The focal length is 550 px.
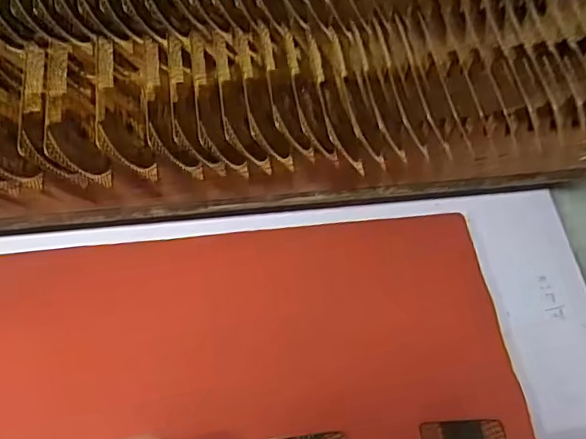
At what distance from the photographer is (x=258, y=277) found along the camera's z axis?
39.1 centimetres

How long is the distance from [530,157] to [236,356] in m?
0.23

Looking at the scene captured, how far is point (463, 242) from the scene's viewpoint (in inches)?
15.24

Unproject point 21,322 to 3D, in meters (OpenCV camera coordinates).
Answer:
(-0.188, 0.071, 0.360)

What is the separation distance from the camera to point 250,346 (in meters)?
0.38

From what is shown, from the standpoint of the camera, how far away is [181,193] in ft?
1.20

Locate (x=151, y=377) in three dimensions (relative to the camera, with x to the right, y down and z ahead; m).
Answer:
(-0.101, 0.113, 0.373)

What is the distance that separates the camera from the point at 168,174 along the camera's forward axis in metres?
0.36

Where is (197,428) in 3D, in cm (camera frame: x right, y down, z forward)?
(-6.6, 14.5, 36.2)

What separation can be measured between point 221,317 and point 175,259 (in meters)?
0.06

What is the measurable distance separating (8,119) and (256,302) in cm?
19.7

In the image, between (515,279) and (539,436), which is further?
(515,279)

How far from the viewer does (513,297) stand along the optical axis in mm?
376

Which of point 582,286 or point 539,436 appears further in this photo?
point 582,286

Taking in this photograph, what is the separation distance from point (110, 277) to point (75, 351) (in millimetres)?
59

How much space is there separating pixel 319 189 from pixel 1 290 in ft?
0.76

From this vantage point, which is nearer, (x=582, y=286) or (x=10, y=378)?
(x=10, y=378)

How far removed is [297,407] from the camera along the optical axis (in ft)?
1.18

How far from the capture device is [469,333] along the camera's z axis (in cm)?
34.7

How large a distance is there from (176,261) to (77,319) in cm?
8.1

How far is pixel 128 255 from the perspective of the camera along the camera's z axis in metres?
0.40
